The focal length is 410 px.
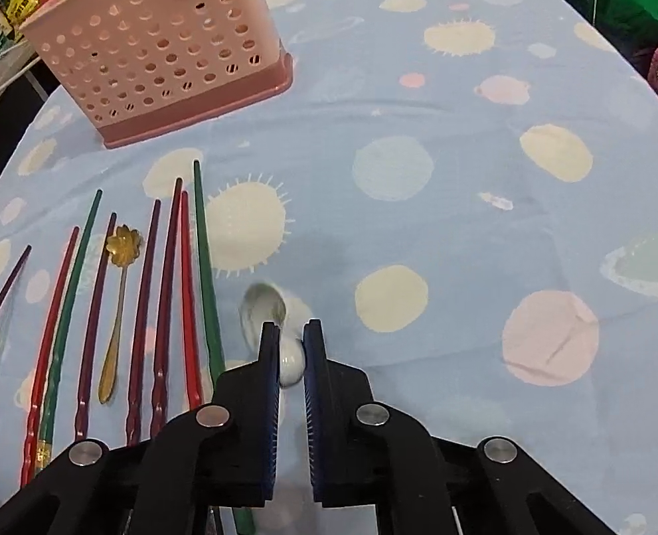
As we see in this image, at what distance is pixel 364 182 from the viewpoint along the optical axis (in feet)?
0.764

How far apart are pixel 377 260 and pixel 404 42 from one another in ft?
0.681

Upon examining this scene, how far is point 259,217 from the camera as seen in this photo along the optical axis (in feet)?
0.786

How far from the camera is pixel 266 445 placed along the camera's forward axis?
0.225 ft

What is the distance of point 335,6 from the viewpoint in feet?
1.194

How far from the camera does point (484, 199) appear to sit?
0.209 metres

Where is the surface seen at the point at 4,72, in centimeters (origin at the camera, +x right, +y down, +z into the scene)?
(-49.2, -29.0, 42.8)

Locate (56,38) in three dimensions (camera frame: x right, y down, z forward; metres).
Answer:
(-0.204, -0.171, 0.225)

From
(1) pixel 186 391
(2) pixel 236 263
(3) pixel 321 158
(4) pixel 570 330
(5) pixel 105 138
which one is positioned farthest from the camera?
(5) pixel 105 138

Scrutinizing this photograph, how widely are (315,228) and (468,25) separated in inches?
9.45

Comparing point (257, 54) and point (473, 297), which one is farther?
point (257, 54)

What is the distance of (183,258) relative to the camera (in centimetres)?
23.2

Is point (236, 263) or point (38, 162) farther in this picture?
point (38, 162)

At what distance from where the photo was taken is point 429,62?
28.0 centimetres

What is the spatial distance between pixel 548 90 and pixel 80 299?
355 millimetres

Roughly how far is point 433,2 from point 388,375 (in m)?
0.351

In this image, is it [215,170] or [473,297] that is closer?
[473,297]

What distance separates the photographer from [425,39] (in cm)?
29.8

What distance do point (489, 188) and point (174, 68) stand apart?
0.237 m

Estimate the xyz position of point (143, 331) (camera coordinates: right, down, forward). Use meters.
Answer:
(-0.105, 0.038, 0.217)

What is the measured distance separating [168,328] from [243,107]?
18.1 cm

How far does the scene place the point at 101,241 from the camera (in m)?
0.267

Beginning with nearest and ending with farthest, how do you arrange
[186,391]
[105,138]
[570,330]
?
1. [570,330]
2. [186,391]
3. [105,138]
